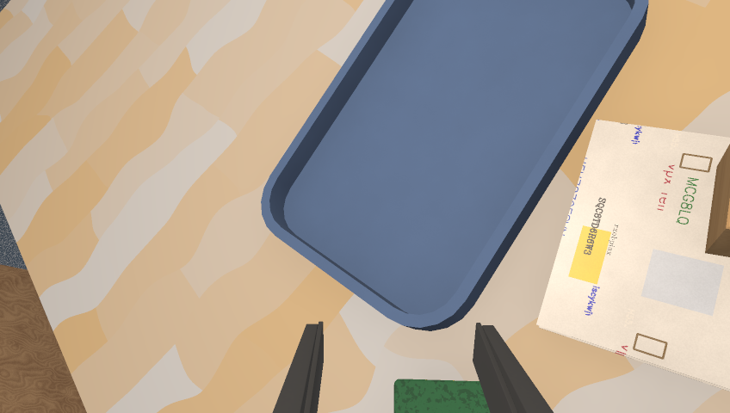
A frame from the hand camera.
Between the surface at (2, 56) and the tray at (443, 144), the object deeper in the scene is the surface at (2, 56).
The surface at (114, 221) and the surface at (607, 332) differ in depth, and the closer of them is the surface at (607, 332).
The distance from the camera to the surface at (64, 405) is 31.1 inches.
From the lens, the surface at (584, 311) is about 10.6 inches away.
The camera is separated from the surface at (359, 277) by 13.5 inches.
